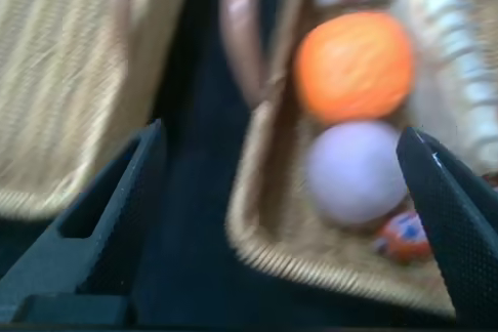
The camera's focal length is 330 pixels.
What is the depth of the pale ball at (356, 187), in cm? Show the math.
Physical size ≈ 6.4 cm
Opposite edges: (346, 123), (362, 225)
Size in pixels = √((362 - 346)² + (225 - 123)²) = 103 px
Depth = focal length × physical size / size in pixels = 330 × 6.4 / 103 = 20.5 cm
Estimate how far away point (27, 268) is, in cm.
7.2
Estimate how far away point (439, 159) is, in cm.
10.8
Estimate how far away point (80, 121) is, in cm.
25.0
